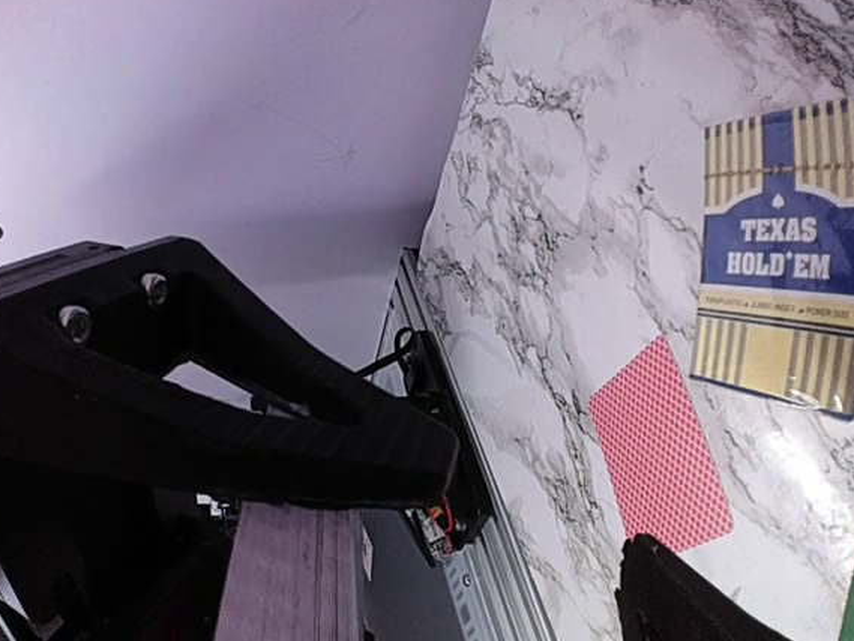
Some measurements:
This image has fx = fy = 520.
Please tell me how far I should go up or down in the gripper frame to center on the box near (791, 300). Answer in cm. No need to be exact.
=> Go 4 cm up.
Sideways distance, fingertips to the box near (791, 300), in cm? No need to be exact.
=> Maybe 11 cm right.
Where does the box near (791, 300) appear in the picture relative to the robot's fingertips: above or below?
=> In the picture, the box near (791, 300) is above the robot's fingertips.
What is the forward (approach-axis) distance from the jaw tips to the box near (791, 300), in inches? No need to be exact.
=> 2 in from the fingertips.
